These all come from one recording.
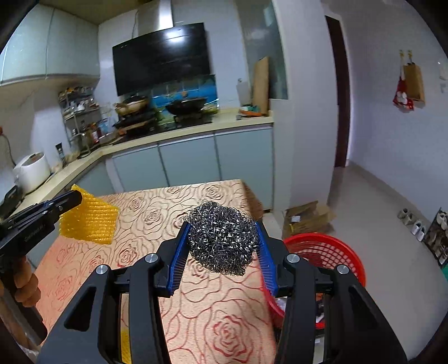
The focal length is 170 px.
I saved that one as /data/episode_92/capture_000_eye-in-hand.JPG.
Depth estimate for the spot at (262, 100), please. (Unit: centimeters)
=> 99.3 cm.
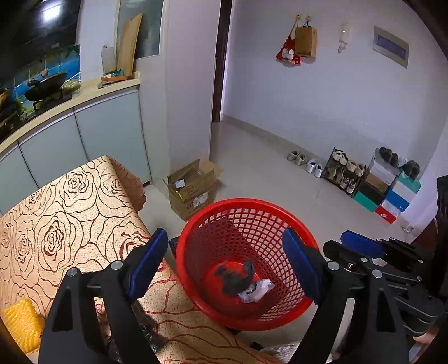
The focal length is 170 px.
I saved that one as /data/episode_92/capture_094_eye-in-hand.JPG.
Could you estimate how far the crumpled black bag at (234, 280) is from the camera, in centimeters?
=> 29.8 cm.
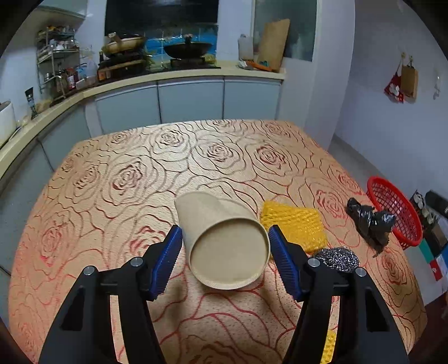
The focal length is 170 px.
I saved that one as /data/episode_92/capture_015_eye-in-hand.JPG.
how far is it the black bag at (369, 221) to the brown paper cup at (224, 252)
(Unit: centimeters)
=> 21.6 cm.
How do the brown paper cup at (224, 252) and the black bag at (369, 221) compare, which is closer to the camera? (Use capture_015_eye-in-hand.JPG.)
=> The brown paper cup.
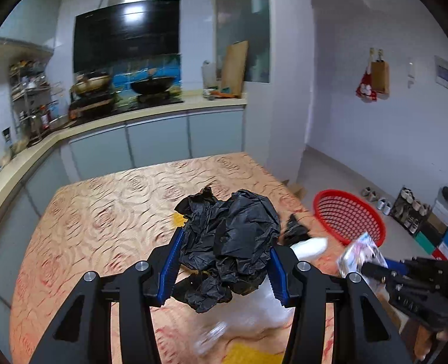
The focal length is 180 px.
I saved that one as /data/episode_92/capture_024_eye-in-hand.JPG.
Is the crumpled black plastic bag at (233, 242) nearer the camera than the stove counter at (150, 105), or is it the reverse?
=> The crumpled black plastic bag.
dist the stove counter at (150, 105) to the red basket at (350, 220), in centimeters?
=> 113.1 cm.
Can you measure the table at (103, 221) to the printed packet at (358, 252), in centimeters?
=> 43.7 cm.
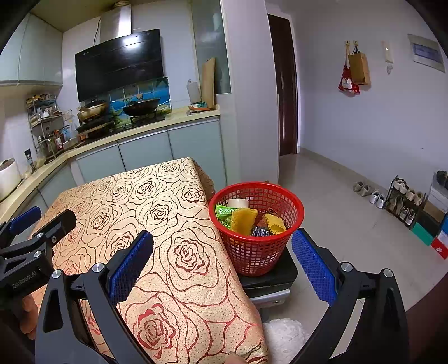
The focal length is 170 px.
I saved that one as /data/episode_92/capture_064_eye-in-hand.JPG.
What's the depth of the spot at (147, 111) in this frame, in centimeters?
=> 118.3 cm.
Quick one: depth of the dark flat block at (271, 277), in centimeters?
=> 39.1 cm.
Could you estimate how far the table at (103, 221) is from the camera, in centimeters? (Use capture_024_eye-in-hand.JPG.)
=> 31.3 cm.
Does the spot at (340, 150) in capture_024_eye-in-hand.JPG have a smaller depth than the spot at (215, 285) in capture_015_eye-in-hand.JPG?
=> No.
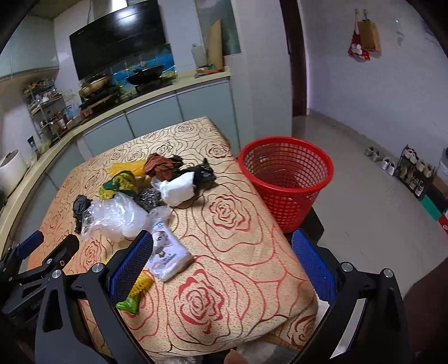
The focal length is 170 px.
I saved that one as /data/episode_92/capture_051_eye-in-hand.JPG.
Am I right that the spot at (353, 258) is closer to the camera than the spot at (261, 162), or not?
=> No.
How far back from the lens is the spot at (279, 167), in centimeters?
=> 45.4 cm.
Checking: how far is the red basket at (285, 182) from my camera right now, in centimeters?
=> 47.5 cm.
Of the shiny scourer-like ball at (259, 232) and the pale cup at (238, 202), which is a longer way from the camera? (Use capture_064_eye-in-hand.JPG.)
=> The pale cup.
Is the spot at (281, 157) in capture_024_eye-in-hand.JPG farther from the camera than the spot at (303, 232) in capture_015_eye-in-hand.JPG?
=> Yes.
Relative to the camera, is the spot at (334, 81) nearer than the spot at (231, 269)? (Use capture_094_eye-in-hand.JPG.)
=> No.
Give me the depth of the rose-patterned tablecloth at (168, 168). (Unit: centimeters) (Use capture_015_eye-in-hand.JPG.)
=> 27.4 cm.
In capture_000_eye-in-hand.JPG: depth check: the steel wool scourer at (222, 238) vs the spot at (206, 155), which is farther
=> The spot at (206, 155).
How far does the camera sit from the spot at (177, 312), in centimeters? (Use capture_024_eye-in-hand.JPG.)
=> 18.2 cm.
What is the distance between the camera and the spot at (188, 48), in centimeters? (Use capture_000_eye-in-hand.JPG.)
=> 108.0 cm.
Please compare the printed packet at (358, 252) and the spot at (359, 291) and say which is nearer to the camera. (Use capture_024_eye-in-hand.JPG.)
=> The spot at (359, 291).
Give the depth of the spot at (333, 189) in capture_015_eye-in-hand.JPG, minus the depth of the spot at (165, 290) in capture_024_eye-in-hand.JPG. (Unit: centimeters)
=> 19.1 cm.
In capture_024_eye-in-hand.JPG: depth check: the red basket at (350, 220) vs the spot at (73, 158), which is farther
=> The spot at (73, 158).
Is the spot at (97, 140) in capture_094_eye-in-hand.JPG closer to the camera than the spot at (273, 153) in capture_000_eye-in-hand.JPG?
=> Yes.
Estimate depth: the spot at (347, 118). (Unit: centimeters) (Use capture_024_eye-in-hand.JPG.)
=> 166.8 cm.
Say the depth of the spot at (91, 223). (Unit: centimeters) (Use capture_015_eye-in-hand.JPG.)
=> 18.1 cm.
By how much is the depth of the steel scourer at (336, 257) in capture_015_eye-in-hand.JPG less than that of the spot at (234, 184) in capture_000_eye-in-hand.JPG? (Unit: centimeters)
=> 41.8 cm.
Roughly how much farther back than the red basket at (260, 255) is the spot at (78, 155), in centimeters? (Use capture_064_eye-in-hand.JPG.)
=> 56.8 cm.
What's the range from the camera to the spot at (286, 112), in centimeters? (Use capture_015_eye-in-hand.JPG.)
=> 96.5 cm.
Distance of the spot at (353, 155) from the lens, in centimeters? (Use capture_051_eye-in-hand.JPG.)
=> 132.3 cm.
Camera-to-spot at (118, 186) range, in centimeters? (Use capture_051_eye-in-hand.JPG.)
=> 22.1 cm.
